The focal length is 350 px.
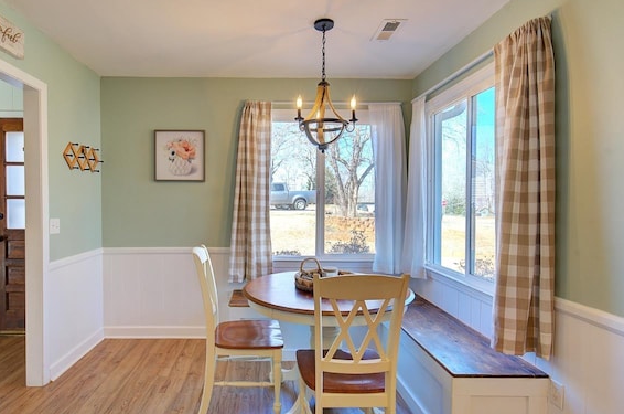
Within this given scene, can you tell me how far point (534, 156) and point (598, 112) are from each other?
0.30 metres

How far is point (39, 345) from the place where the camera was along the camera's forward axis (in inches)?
96.9

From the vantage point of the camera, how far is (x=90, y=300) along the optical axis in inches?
123

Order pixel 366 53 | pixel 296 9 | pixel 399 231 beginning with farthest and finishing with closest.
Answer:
pixel 399 231, pixel 366 53, pixel 296 9

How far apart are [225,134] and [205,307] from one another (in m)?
1.82

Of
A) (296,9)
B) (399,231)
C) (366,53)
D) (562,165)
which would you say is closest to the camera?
(562,165)

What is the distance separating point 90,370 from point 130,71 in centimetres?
258

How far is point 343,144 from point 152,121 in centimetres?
185

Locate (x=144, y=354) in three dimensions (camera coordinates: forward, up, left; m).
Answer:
(3.01, -1.28, 1.45)

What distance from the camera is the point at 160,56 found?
287cm

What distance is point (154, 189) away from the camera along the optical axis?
3359mm

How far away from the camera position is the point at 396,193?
3.32 metres

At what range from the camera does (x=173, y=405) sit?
2.28m

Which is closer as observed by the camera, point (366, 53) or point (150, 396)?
point (150, 396)

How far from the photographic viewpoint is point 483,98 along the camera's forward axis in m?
2.42

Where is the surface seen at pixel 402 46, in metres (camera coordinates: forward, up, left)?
(2.72, 1.24, -0.70)

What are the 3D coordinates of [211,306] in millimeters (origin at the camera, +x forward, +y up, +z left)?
(2103, -600, 611)

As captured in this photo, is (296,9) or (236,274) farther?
(236,274)

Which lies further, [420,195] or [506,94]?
[420,195]

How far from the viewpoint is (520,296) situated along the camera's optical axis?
1745 millimetres

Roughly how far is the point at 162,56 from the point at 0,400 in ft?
8.91

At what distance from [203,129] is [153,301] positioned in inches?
68.0

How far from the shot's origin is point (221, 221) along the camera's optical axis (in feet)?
11.1
